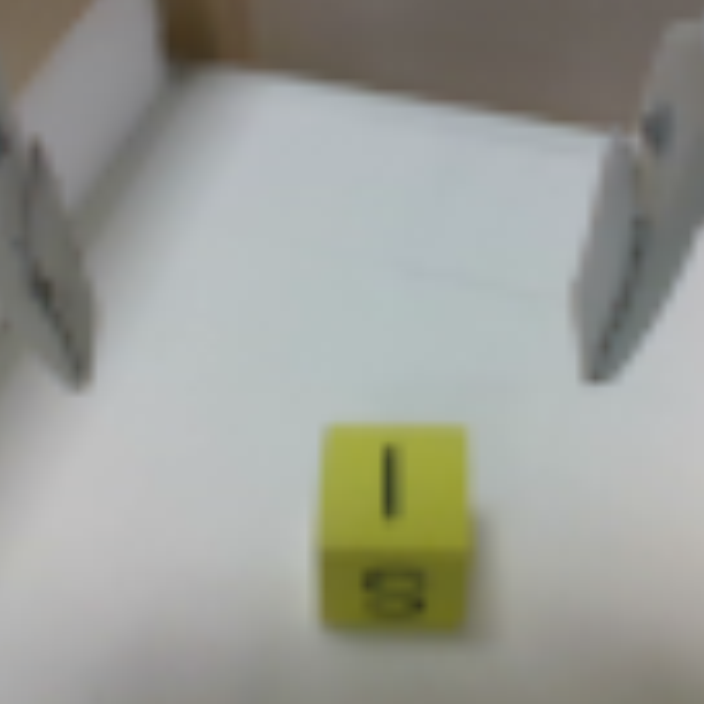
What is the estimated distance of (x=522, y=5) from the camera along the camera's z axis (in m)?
0.398

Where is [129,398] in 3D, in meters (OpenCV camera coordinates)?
(-0.062, 0.013, 0.304)

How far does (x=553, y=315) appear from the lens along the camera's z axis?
12.75 inches

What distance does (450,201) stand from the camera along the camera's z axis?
1.176 feet

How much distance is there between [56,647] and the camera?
25.5 centimetres

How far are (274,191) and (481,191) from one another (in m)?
0.069

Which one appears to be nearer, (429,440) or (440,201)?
(429,440)

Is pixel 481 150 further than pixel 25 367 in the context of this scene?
Yes

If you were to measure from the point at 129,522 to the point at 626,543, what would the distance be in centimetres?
12.4

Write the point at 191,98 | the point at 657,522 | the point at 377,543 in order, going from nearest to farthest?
the point at 377,543 < the point at 657,522 < the point at 191,98

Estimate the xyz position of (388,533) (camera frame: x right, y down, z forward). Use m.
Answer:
(0.008, 0.039, 0.233)

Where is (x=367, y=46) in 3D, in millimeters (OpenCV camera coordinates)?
(6, -126, 445)

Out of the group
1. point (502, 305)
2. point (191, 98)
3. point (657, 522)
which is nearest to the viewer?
point (657, 522)

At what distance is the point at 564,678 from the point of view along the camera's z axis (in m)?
0.249

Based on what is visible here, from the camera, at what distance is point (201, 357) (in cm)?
31.3

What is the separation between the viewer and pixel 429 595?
0.244 m

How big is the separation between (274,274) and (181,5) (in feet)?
0.401

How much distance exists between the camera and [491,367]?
31.1 cm

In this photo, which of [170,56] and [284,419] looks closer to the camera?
[284,419]

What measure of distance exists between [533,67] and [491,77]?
19mm

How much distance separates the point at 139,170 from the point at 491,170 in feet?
0.390

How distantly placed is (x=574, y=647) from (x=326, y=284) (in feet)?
0.436

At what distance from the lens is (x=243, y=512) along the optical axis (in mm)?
278
